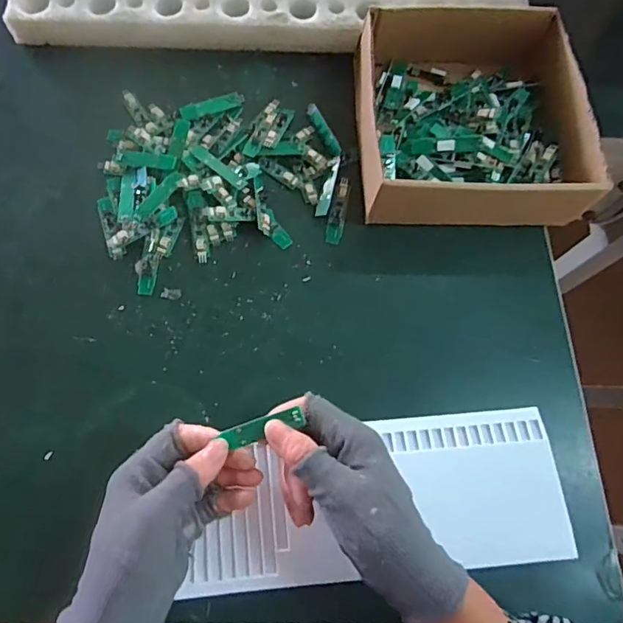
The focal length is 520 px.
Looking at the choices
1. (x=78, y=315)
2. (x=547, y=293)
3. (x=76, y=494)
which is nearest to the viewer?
(x=76, y=494)

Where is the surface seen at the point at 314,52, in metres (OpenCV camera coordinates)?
(0.003, -0.277, 0.537)

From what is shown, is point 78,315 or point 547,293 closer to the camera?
point 78,315

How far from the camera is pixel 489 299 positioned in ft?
1.552

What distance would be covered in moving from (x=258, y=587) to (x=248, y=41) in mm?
503

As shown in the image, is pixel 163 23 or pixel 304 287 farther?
pixel 163 23

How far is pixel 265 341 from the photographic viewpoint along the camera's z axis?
0.444 m

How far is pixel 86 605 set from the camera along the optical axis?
299 millimetres

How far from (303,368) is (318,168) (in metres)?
0.195

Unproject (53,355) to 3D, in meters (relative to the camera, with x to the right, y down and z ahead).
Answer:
(-0.217, 0.037, 0.419)

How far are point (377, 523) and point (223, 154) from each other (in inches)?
13.76

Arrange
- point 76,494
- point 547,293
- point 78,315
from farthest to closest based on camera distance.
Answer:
1. point 547,293
2. point 78,315
3. point 76,494

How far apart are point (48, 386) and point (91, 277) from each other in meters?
0.100

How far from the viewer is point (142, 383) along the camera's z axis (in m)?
0.419

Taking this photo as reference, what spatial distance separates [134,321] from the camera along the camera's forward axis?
1.427 ft

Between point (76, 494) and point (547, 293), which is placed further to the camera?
point (547, 293)

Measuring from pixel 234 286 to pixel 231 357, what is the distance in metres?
0.064

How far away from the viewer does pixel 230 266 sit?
1.507 ft

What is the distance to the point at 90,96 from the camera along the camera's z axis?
1.655ft

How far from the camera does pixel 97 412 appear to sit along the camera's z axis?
1.336 feet

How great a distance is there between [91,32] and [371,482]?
20.15 inches

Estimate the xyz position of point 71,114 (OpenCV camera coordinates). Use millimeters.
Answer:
(-244, -200, 494)

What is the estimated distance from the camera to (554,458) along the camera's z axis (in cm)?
43.0
